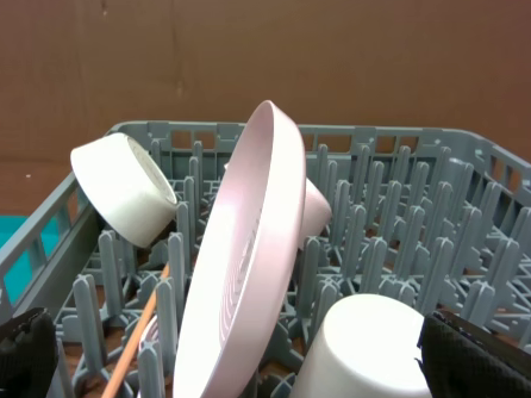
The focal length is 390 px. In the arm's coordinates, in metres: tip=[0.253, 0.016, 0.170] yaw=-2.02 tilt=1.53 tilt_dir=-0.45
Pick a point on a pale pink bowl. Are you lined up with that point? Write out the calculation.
Pale pink bowl: pixel (235, 327)
Where the gripper would land, going straight down: below the picture
Gap right in the picture: about 0.000 m
Gap up in the picture: about 0.032 m
Picture right, in the arm's axes = (cos(yaw), sin(yaw)) = (cos(-2.02), sin(-2.02)) = (-0.434, -0.901)
Picture up, in the arm's axes = (-sin(yaw), cos(yaw)) = (0.901, -0.434)
Move = gap right * picture right + gap up * picture up = 0.000 * (-0.434, -0.901) + 0.032 * (0.901, -0.434) = (0.029, -0.014) m
Goal = tip + move = (0.253, 0.016) + (0.029, -0.014) = (0.282, 0.002) m
Distance to move = sqrt(0.029^2 + (-0.014)^2) = 0.032 m
Lined up (within 0.02 m)? 0.032 >= 0.02, so no
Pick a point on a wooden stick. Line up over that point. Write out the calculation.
Wooden stick: pixel (120, 367)
Where the gripper would land, going straight down: below the picture
Gap right in the picture: about -0.070 m
Gap up in the picture: about 0.097 m
Picture right, in the arm's axes = (cos(yaw), sin(yaw)) = (cos(-2.02), sin(-2.02)) = (-0.434, -0.901)
Picture up, in the arm's axes = (-sin(yaw), cos(yaw)) = (0.901, -0.434)
Move = gap right * picture right + gap up * picture up = -0.070 * (-0.434, -0.901) + 0.097 * (0.901, -0.434) = (0.118, 0.021) m
Goal = tip + move = (0.253, 0.016) + (0.118, 0.021) = (0.371, 0.037) m
Distance to move = sqrt(0.118^2 + 0.021^2) = 0.120 m
Lined up already (within 0.02 m)? 0.120 >= 0.02, so no
